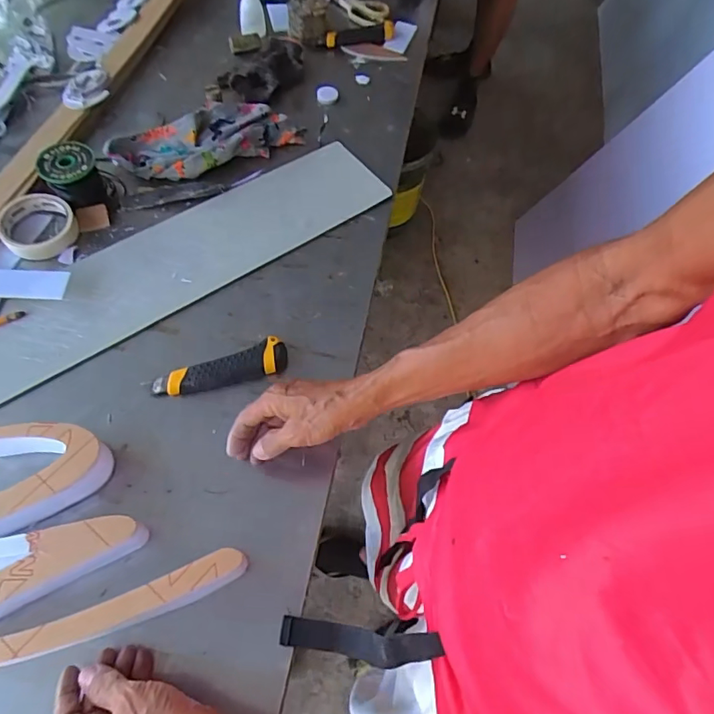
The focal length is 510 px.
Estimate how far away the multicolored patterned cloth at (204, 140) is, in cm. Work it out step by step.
Edge pixels: (115, 163), (284, 115)
Actual span across the line of sight: about 25.8 cm
Apparent span = sqrt((284 - 115)^2 + (163 - 115)^2) = 176 px
Depth = focal length * actual span / apparent span = 510 * 25.8 / 176 = 74.8 cm
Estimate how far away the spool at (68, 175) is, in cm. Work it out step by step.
Edge pixels: (38, 176), (102, 176)
Actual span across the line of sight: about 8.4 cm
Apparent span = 102 - 38 = 64 px
Depth = focal length * actual span / apparent span = 510 * 8.4 / 64 = 66.9 cm
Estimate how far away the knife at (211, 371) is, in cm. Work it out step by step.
Edge pixels: (152, 395), (287, 347)
Actual span across the line of sight: about 16.4 cm
Apparent span = sqrt((287 - 152)^2 + (395 - 347)^2) = 143 px
Depth = focal length * actual span / apparent span = 510 * 16.4 / 143 = 58.5 cm
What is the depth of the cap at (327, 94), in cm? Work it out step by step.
Edge pixels: (316, 95), (339, 95)
Actual span across the line of sight: about 3.9 cm
Apparent span = 339 - 316 = 23 px
Depth = focal length * actual span / apparent span = 510 * 3.9 / 23 = 86.5 cm
